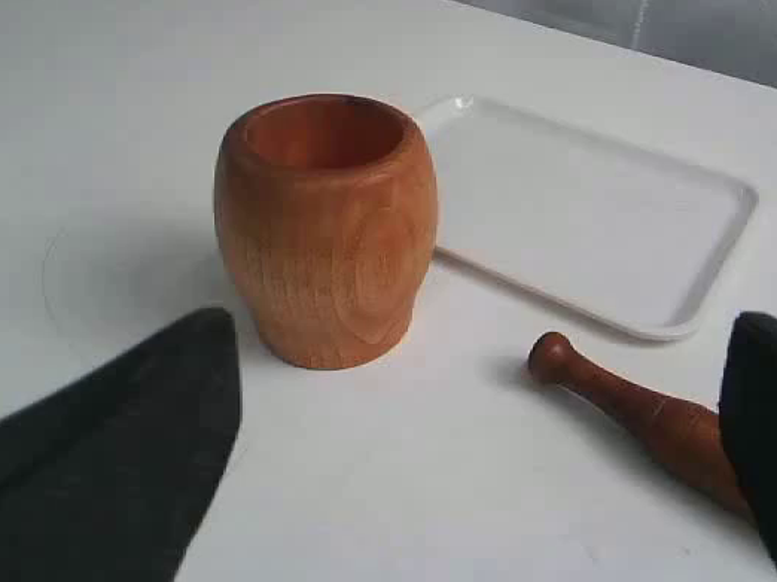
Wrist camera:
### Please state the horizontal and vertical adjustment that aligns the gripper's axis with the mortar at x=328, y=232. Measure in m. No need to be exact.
0.06 metres to the left and 0.04 metres down

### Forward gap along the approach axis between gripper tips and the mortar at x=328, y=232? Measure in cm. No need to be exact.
approximately 17 centimetres

